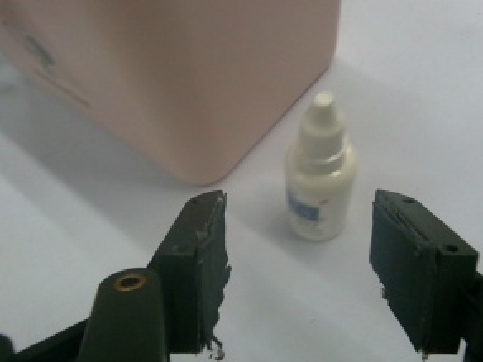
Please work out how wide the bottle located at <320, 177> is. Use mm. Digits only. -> 29
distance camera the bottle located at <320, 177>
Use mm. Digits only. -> 142
